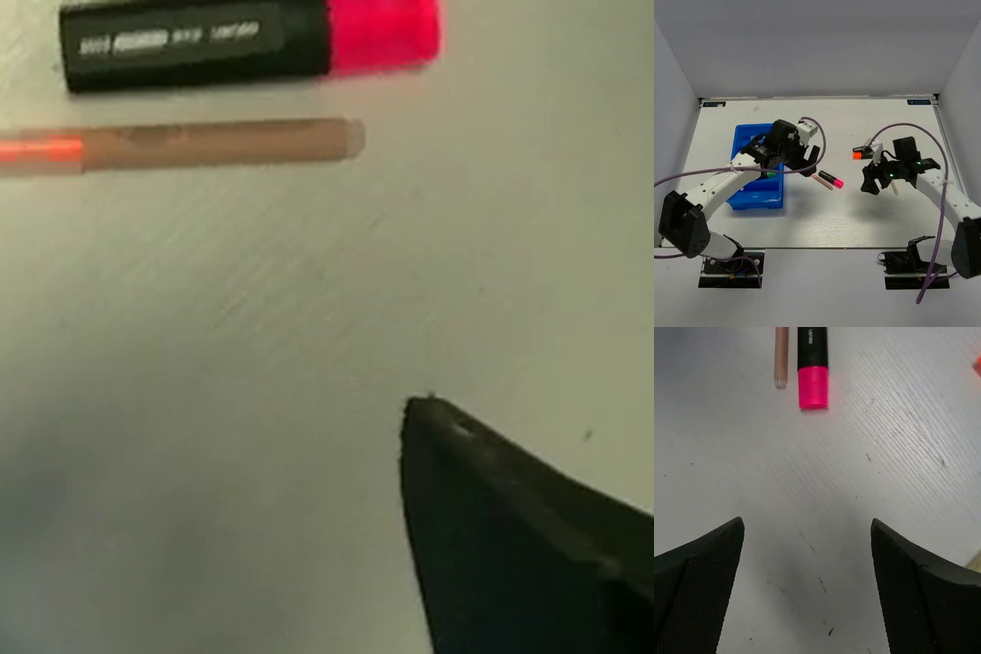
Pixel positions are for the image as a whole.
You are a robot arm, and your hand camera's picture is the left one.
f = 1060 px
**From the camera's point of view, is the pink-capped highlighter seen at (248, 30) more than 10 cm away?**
yes

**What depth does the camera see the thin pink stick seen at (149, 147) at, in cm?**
29 cm, roughly.

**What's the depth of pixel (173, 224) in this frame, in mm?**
Pixel (173, 224) sits about 301 mm away.

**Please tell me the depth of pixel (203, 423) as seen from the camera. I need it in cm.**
Estimated at 31 cm.

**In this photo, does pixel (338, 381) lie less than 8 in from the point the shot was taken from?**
no

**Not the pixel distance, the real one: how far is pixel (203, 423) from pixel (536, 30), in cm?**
I get 15 cm.

